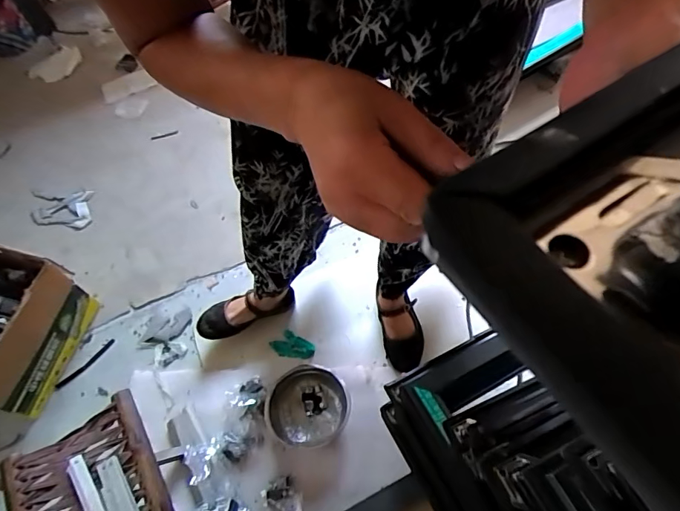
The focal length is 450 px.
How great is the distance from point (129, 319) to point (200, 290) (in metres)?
0.193

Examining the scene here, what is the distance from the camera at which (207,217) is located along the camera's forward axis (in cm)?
135.9

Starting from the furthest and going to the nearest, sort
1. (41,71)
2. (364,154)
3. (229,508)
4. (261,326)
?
(41,71), (261,326), (229,508), (364,154)

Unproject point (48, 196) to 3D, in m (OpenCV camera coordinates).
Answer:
(-0.921, -0.187, 1.426)

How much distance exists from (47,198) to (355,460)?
1221 millimetres

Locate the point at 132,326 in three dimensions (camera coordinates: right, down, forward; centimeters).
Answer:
(-54.1, 18.5, 117.6)

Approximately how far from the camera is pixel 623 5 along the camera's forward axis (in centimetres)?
21.7

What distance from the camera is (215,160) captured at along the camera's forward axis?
1457 mm

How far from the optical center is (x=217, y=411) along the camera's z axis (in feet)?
3.406

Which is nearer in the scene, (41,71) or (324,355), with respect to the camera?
(324,355)

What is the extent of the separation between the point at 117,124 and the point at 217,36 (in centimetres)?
142.6

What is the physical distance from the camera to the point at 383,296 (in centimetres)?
108.7

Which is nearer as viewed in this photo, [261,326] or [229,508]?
[229,508]

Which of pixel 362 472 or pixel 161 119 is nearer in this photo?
pixel 362 472

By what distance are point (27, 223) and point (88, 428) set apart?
87.5 centimetres

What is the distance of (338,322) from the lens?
1185mm

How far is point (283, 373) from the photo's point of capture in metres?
1.091

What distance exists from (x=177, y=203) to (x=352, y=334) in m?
0.685

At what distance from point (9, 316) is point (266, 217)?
673 mm

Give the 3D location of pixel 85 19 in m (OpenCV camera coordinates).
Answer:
(-1.049, -0.969, 1.855)

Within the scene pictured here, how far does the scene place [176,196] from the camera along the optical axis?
4.608ft

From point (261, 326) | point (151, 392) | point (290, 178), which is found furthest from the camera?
point (261, 326)

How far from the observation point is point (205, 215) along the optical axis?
1365mm
